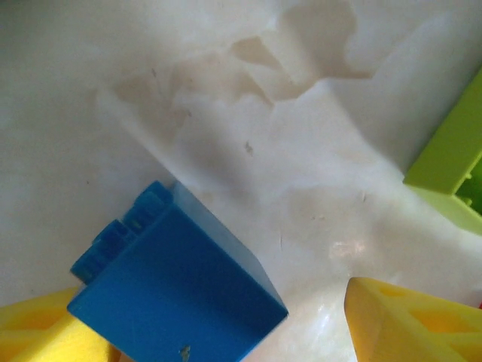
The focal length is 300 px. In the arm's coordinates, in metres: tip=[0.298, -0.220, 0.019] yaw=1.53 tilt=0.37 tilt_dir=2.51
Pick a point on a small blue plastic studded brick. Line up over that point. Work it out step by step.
Small blue plastic studded brick: at (176, 290)
Spot straight below the gripper: (238, 291)
Gap right in the image ≈ -0.020 m
Gap up in the image ≈ 0.014 m
Image right, in the arm's axes = (cos(yaw), sin(yaw)) = (cos(1.53), sin(1.53)) = (0.041, 0.999)
Image up, in the arm's axes = (-sin(yaw), cos(yaw)) = (-0.999, 0.041)
Move = gap right * image right + gap up * image up = -0.020 * (0.041, 0.999) + 0.014 * (-0.999, 0.041) = (-0.015, -0.019) m
Target = tip + move = (0.298, -0.220) + (-0.015, -0.019) = (0.283, -0.239) m
Length of the move = sqrt((-0.015)^2 + (-0.019)^2) = 0.024 m
Lined up before the move (within 0.02 m)? 0.024 >= 0.02, so no
